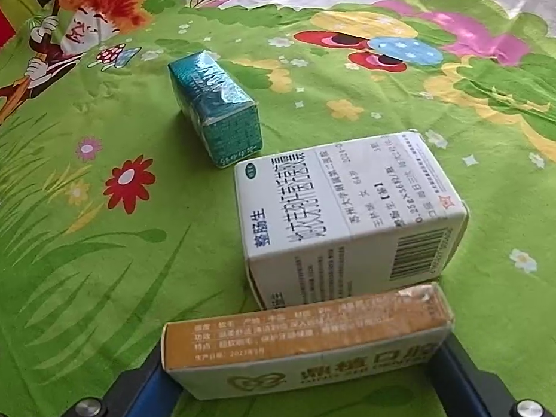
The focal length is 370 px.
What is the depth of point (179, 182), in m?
0.17
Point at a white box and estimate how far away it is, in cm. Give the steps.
Pixel: (365, 215)
Opposite edges: (241, 235), (462, 200)
Size in the image = sqrt((462 - 241)^2 + (235 - 200)^2) = 224 px
Real size: about 6.7 cm
Distance from the camera = focal length * real size / size in the image = 370 * 6.7 / 224 = 11.1 cm
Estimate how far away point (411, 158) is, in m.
0.12
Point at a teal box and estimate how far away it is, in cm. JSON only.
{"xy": [222, 112], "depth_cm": 15.5}
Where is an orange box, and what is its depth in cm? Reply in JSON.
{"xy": [299, 347], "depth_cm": 9.0}
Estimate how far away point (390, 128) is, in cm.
18.5
